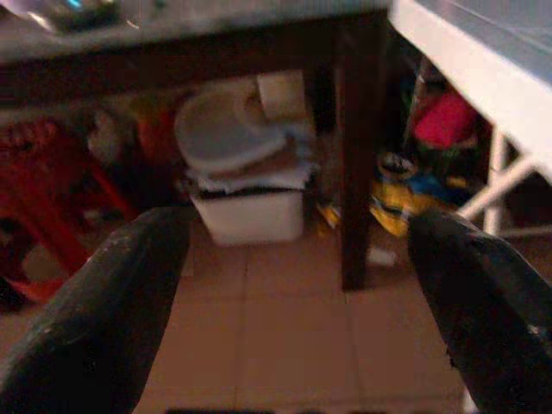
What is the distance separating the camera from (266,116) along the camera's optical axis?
3.474ft

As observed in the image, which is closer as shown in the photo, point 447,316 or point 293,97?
point 447,316

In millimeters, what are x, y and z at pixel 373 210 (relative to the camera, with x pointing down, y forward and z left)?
(13, 972, -261)

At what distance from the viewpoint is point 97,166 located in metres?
0.996

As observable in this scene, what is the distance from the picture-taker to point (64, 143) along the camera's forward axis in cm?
90.3

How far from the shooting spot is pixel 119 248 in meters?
0.071

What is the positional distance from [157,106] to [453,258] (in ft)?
3.816

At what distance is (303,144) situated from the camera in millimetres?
1033

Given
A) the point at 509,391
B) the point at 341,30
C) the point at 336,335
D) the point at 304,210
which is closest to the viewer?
the point at 509,391

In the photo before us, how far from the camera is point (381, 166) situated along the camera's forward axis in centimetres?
99.8

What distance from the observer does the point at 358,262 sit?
84.3 centimetres

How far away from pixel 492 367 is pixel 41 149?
1.015 meters

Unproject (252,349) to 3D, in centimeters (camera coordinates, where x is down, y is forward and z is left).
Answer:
(35.0, 85.0, 6.7)

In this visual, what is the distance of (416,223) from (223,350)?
0.855 metres

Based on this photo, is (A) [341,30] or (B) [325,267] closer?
(A) [341,30]

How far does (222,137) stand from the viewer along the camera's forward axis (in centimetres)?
99.2

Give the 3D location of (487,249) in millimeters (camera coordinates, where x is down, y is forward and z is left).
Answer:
(9, 72, -43)

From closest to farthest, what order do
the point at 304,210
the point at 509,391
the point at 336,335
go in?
the point at 509,391
the point at 336,335
the point at 304,210

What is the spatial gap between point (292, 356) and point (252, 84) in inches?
33.04

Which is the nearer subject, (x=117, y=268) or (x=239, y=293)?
(x=117, y=268)

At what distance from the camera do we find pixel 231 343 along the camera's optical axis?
2.840 ft

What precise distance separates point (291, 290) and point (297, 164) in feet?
1.114

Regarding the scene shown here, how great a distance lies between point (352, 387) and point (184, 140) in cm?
77.5
